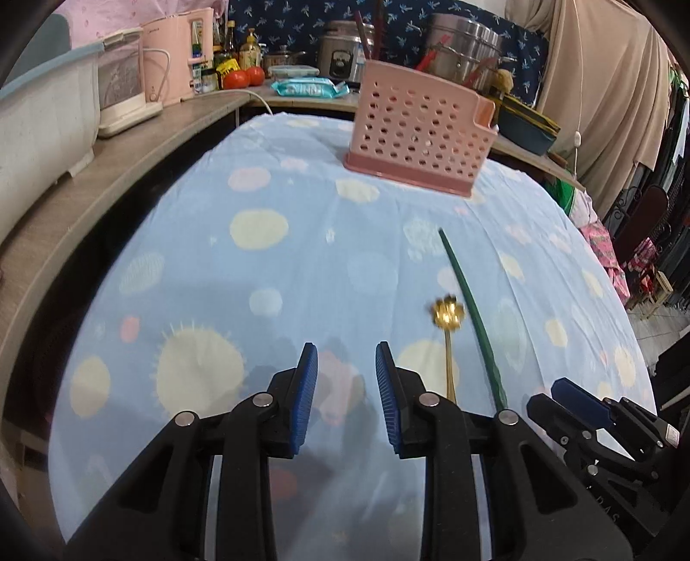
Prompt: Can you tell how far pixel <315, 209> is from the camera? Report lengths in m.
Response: around 0.249 m

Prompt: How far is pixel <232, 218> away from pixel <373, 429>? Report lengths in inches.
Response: around 8.2 in

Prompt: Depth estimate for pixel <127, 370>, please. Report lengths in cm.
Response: around 12.2 cm

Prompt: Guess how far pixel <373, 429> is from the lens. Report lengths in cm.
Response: around 13.3 cm

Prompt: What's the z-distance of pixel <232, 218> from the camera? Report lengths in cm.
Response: around 22.6 cm

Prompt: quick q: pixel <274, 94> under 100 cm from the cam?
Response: yes

